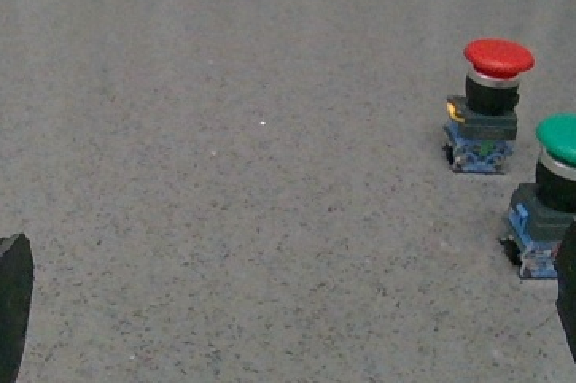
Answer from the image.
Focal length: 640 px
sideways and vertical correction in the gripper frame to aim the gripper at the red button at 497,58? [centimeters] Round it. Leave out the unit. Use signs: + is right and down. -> [14, 8]
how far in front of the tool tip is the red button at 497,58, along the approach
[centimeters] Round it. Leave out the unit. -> 24
